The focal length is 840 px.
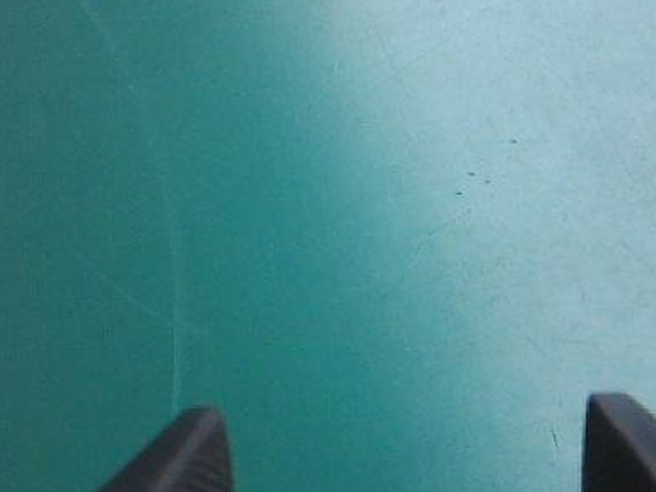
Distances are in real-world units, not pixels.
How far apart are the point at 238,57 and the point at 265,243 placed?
0.443 ft

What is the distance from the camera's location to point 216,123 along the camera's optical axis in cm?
50.4

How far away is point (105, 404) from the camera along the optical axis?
438 mm

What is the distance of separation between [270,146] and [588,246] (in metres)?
0.188

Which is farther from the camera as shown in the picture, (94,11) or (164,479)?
(94,11)

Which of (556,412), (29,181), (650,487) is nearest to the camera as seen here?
(650,487)

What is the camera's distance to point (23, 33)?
0.586m

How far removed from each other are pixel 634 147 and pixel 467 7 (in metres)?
0.138

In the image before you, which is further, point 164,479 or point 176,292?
point 176,292

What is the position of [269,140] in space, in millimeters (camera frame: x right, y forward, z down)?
(-34, 488, -60)

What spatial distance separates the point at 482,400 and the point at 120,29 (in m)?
0.345

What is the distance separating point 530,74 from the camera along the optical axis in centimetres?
46.0

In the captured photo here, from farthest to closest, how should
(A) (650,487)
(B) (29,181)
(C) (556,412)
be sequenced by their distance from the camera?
(B) (29,181) > (C) (556,412) > (A) (650,487)

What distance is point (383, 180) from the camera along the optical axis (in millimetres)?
454

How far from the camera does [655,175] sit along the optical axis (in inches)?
16.20

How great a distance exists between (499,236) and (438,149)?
6.4 centimetres

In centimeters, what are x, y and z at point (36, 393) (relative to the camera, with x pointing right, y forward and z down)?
(-14.9, 45.2, 7.6)

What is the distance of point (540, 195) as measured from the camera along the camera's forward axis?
42.3cm

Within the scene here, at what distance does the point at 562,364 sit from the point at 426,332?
0.067 m

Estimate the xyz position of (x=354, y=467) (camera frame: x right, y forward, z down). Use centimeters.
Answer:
(1.2, 38.7, 10.1)

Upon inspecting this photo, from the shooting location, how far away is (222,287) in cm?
45.0

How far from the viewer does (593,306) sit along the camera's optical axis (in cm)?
38.9

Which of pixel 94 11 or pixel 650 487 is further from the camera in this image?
pixel 94 11
